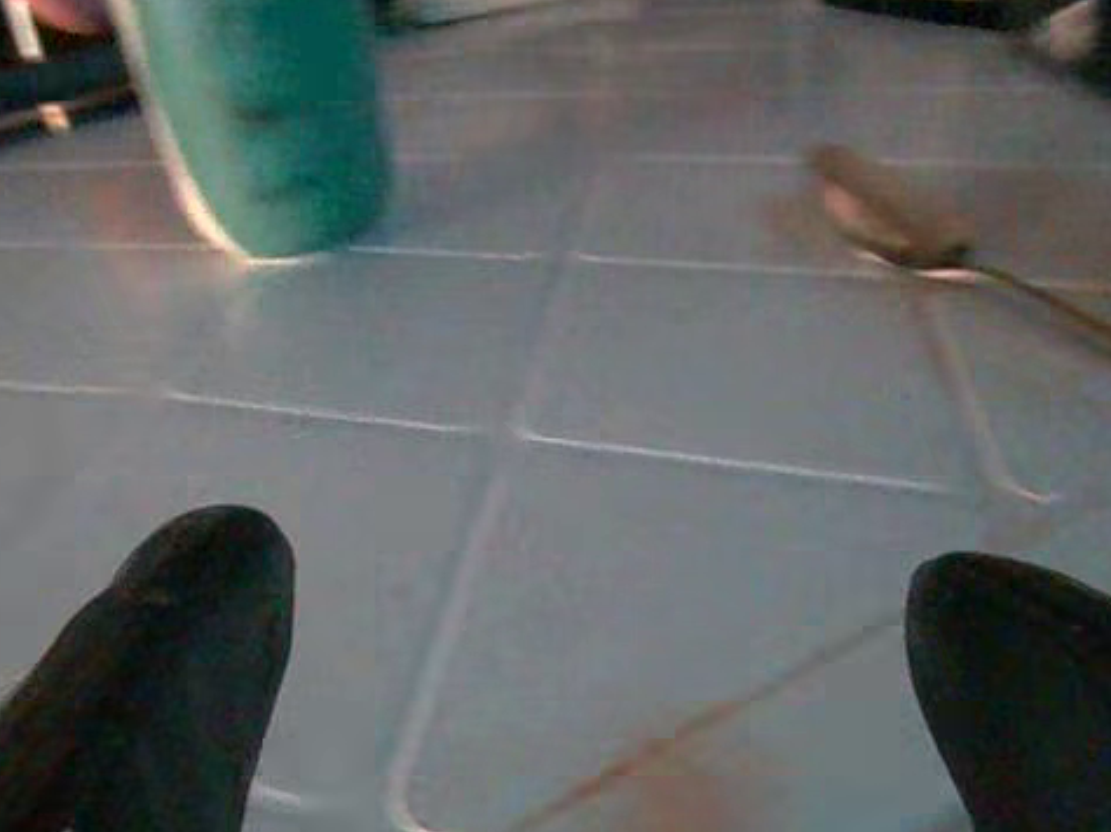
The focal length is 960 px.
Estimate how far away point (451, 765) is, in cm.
15.7
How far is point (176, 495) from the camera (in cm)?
23.1
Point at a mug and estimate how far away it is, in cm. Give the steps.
Location: (256, 92)
Edges: (145, 110), (379, 89)
Apparent span = sqrt((379 - 145)^2 + (110 - 89)^2) = 235 px
True span ≈ 7.8 cm
Depth = focal length * true span / apparent span = 960 * 7.8 / 235 = 31.9 cm
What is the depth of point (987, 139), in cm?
38.3
